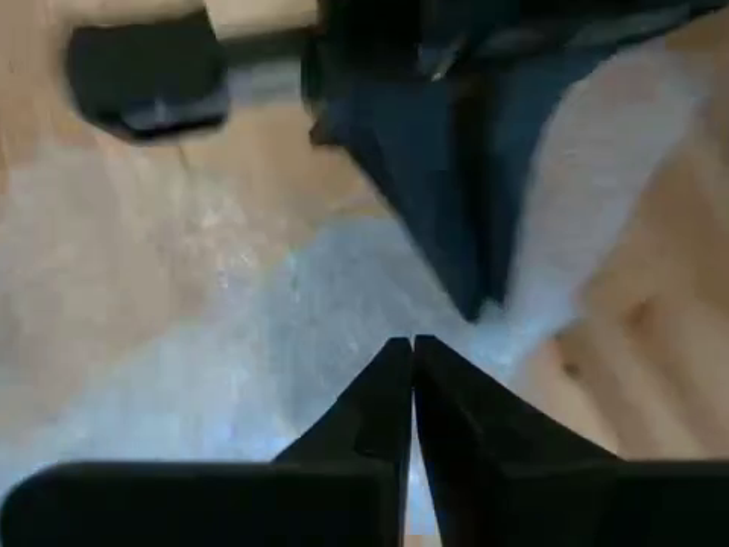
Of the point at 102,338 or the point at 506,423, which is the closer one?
the point at 506,423

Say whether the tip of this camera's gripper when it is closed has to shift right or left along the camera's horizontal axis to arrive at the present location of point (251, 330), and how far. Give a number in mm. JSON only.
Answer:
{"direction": "left", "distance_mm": 70}

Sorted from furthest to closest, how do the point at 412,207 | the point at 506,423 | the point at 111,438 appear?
the point at 111,438
the point at 412,207
the point at 506,423

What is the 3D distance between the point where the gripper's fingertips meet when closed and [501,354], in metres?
0.155

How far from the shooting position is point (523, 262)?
0.870 ft

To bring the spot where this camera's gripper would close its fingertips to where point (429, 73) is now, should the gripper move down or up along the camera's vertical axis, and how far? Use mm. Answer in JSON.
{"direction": "up", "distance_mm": 65}

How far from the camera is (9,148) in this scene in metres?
0.281

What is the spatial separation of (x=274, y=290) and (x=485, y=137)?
0.161 metres

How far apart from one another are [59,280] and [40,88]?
0.421ft

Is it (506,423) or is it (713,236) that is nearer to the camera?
(506,423)

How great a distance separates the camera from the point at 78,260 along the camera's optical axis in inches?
10.12

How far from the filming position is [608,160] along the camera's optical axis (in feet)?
0.935

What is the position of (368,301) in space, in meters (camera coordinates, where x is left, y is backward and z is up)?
(-0.002, -0.257, -0.015)

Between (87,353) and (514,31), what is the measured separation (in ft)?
0.770

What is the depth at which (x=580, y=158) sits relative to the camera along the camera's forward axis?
0.285m

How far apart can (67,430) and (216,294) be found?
9.2 cm

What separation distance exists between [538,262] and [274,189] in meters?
0.151

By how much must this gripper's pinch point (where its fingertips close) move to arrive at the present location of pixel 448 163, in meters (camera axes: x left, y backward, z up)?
(-0.009, -0.017, 0.047)

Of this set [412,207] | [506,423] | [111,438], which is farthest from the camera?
[111,438]

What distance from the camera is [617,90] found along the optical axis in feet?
0.984

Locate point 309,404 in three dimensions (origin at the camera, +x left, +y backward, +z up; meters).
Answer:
(0.027, -0.242, -0.065)

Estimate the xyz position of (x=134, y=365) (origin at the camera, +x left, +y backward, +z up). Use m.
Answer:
(0.113, -0.243, -0.045)

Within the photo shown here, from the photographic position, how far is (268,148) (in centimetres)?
28.7

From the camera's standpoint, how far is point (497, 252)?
13.7 centimetres

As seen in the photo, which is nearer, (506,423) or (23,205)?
(506,423)

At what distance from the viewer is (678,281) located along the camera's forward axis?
26.4cm
